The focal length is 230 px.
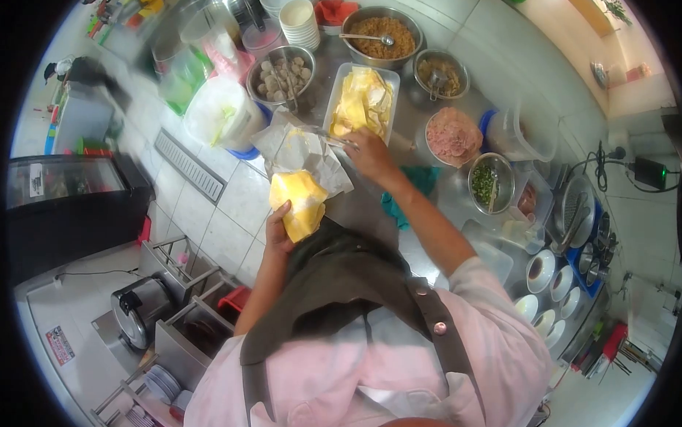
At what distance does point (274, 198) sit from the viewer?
476mm

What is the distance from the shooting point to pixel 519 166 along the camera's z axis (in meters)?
0.554

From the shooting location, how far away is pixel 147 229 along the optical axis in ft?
5.521

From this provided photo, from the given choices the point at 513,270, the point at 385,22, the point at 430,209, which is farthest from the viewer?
the point at 513,270

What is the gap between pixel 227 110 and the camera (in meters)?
0.500

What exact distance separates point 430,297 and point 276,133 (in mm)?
558

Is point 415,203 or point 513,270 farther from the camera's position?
point 513,270

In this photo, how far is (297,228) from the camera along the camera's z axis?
18.80 inches

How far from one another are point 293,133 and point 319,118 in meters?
0.085

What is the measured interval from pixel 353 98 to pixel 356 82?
0.092m

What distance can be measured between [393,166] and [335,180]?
0.620 feet

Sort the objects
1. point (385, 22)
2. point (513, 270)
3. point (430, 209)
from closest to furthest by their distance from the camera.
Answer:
point (430, 209)
point (385, 22)
point (513, 270)

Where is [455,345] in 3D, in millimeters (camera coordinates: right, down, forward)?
(105, 124, 163)

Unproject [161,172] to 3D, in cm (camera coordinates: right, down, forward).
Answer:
(-175.3, -39.3, 164.5)

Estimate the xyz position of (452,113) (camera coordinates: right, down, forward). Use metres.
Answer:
(0.281, -0.257, 0.483)

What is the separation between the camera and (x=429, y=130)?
0.516 meters

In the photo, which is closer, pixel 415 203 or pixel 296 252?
pixel 415 203

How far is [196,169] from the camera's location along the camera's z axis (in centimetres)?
161.8

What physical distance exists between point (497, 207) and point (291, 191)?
0.596 m

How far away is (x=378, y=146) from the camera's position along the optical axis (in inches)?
16.72

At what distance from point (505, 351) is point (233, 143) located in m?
0.628

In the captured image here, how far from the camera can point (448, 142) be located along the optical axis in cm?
48.7
